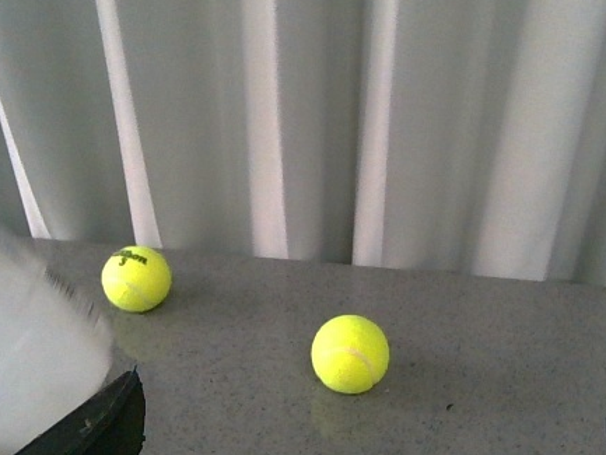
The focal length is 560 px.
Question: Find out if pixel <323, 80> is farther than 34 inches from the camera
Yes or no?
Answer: no

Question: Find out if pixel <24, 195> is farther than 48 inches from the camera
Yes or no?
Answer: no

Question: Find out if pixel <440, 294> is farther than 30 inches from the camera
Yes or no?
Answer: no

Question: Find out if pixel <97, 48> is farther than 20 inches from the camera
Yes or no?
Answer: yes

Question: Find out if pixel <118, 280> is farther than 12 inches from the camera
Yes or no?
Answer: yes

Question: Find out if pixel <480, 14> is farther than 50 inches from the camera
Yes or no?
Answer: no

